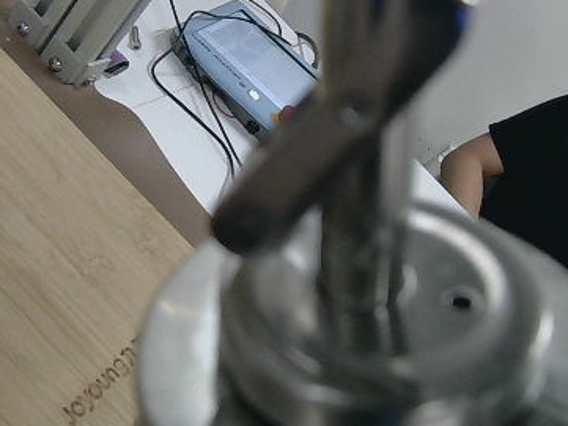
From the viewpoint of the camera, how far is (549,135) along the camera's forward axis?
57.50 inches

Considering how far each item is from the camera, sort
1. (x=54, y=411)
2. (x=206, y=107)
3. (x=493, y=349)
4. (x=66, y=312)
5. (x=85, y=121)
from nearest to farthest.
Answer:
(x=493, y=349) → (x=54, y=411) → (x=66, y=312) → (x=85, y=121) → (x=206, y=107)

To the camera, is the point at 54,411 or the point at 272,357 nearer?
the point at 272,357

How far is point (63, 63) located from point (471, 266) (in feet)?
1.296

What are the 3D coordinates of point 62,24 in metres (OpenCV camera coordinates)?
(-0.148, -0.126, 0.476)

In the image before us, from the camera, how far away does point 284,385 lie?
13.3 centimetres

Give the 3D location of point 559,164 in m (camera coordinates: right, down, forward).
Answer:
(0.544, -0.097, 1.442)

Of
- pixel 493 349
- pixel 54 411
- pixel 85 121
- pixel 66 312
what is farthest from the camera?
pixel 85 121

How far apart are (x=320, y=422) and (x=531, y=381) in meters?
0.039

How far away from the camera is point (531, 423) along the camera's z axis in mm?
133

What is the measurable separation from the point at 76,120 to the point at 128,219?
8.6cm

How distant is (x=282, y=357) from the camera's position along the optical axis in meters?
0.135

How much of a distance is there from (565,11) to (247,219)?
2208 mm

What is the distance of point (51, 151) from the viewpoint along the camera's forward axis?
41.9 cm

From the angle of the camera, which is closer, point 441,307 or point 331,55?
point 331,55

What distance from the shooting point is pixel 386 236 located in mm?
134

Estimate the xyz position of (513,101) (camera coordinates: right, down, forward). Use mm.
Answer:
(707, -345, 2235)

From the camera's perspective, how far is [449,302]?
144 mm

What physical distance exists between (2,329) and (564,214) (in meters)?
1.302

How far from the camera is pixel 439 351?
0.135 m

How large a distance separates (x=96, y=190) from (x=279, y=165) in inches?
12.52

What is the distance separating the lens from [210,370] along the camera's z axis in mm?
144

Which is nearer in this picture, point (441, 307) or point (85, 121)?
point (441, 307)
